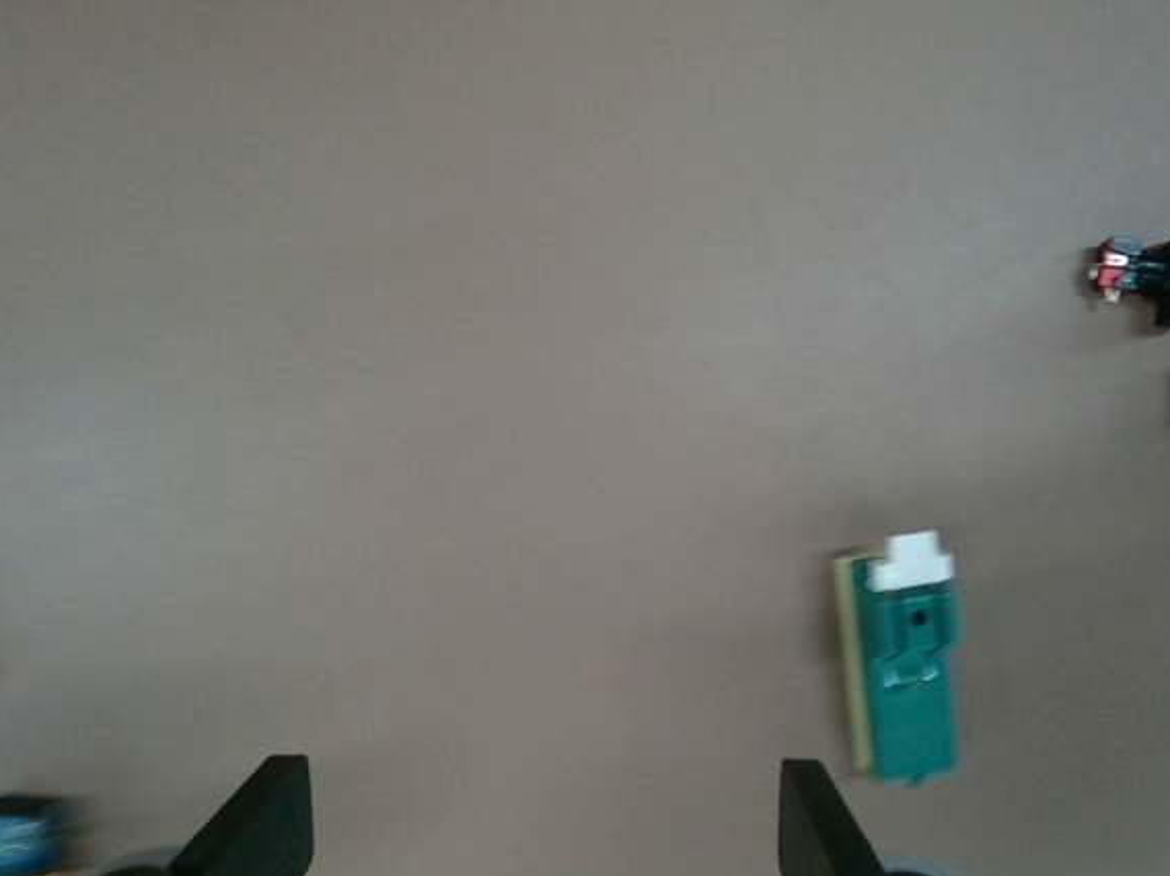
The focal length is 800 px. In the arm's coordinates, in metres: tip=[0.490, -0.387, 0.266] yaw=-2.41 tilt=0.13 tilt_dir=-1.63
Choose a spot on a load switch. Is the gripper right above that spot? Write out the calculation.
Load switch: at (901, 661)
Where the gripper would land: (532, 618)
Offset right in the picture ≈ 0.193 m
Offset up in the picture ≈ -0.024 m
Picture right, in the arm's axes = (cos(yaw), sin(yaw)) = (cos(-2.41), sin(-2.41)) = (-0.744, -0.668)
Picture up, in the arm's axes = (-sin(yaw), cos(yaw)) = (0.668, -0.744)
Move = offset right * picture right + offset up * picture up = 0.193 * (-0.744, -0.668) + (-0.024) * (0.668, -0.744) = (-0.160, -0.111) m
New position = tip + move = (0.490, -0.387) + (-0.160, -0.111) = (0.330, -0.498) m
Distance to move = sqrt((-0.160)^2 + (-0.111)^2) = 0.195 m
Lined up (within 0.02 m)? 0.195 >= 0.02, so no
